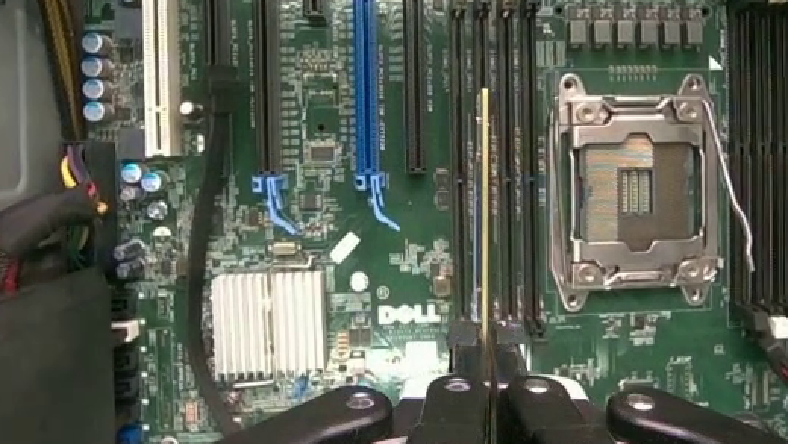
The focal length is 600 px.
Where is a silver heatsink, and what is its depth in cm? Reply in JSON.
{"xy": [265, 320], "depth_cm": 24.5}
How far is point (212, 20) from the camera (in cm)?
24.1
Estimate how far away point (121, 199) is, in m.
0.23
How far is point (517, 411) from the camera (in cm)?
10.2
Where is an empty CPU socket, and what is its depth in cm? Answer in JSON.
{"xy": [632, 181], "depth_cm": 26.0}
